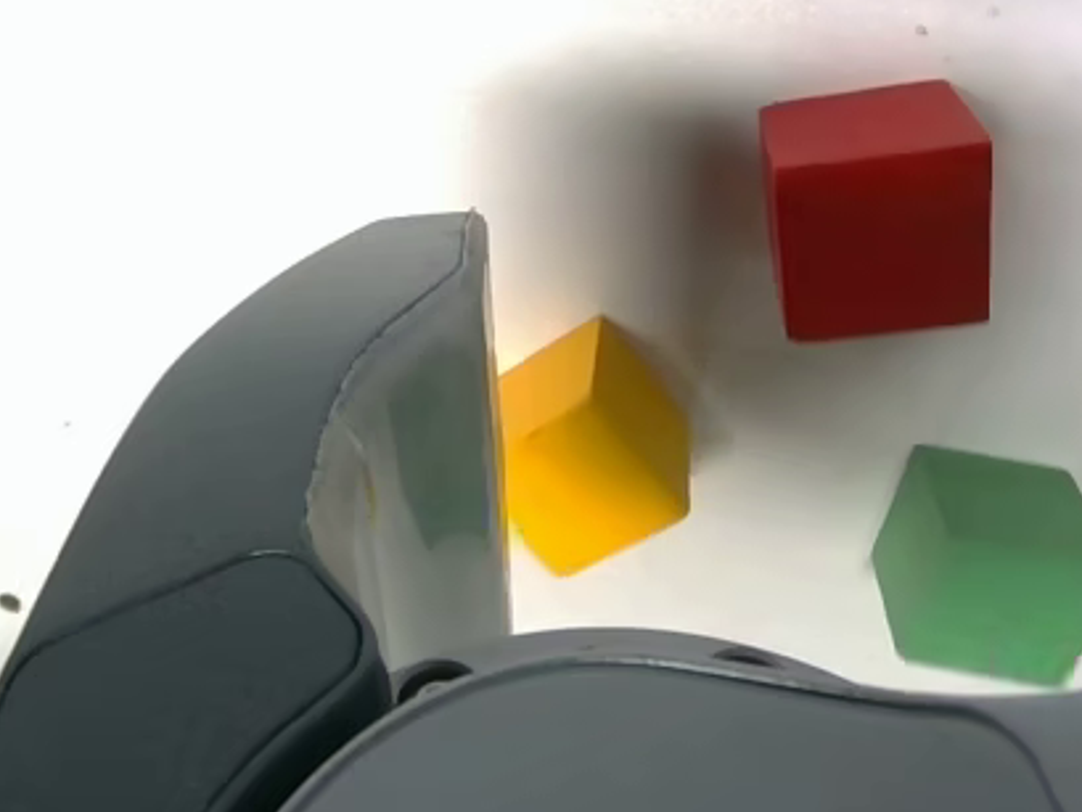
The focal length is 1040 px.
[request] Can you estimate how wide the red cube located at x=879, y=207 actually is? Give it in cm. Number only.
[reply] 4.1
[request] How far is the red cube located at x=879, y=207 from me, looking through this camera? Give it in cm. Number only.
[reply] 19.9
